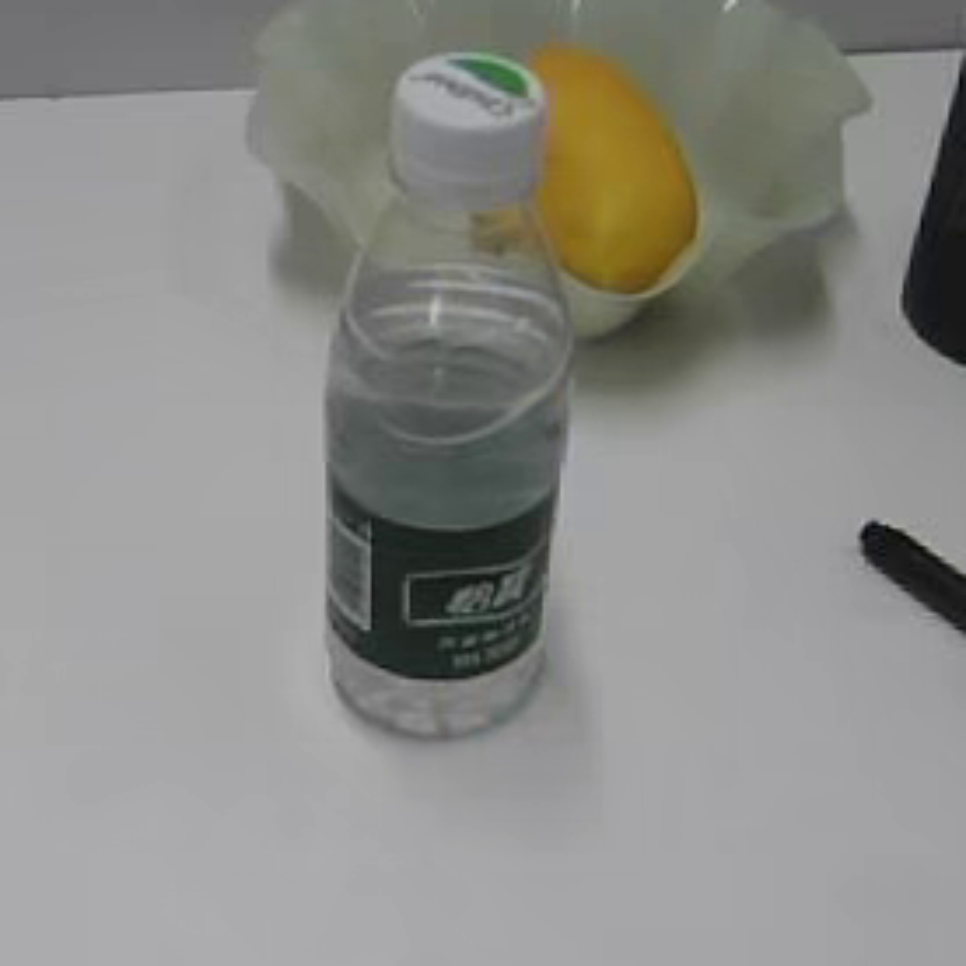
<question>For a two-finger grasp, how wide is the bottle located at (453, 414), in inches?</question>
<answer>about 2.2 in</answer>
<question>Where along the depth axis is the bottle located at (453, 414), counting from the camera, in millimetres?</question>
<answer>about 383 mm</answer>
